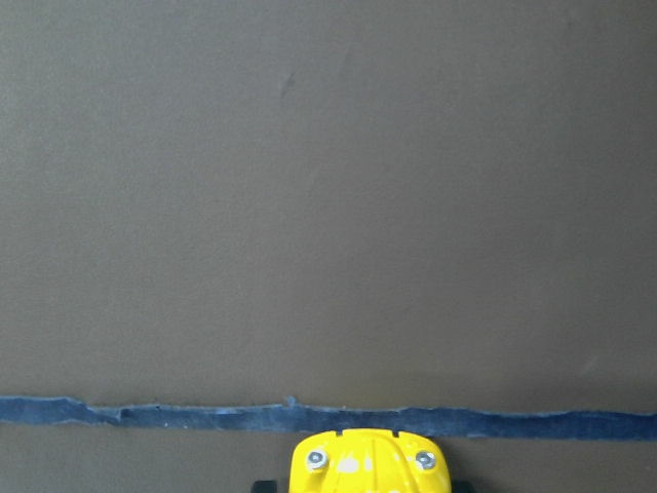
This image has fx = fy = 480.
(1) How far away does the spot at (296, 363) sit from the point where this was shot, in centimeters? Digits only.
Solution: 15.7
(2) What depth would a depth sensor at the camera report for the spot at (448, 336), in centimeters? Digits only.
Solution: 15.7
(3) Next, the distance between the spot at (573, 363) and the spot at (426, 259). Measure in centimeters. Digits only.
Solution: 6.0
